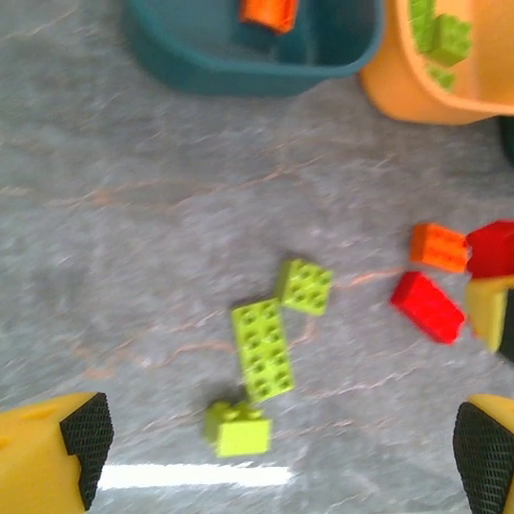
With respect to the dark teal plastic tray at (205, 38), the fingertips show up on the right side of the frame.
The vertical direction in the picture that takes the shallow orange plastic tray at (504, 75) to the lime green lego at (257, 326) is down.
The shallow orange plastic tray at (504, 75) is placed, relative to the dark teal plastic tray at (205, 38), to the right in this shot.
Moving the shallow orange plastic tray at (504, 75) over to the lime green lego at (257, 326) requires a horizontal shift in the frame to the left.
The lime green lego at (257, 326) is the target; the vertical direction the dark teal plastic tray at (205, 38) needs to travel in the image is down.
